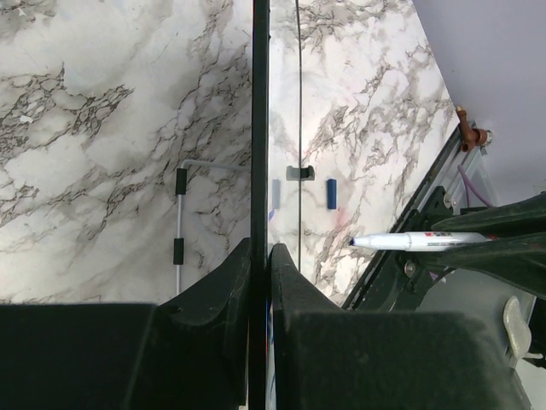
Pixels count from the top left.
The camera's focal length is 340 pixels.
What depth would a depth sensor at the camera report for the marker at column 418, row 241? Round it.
17 cm

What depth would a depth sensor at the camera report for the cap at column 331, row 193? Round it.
46 cm

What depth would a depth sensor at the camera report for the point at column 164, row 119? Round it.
33 cm

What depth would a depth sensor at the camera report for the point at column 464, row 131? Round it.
70 cm

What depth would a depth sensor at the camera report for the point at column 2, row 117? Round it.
26 cm

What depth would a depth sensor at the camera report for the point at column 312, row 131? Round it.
45 cm

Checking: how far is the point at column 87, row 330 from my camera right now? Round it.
3 cm

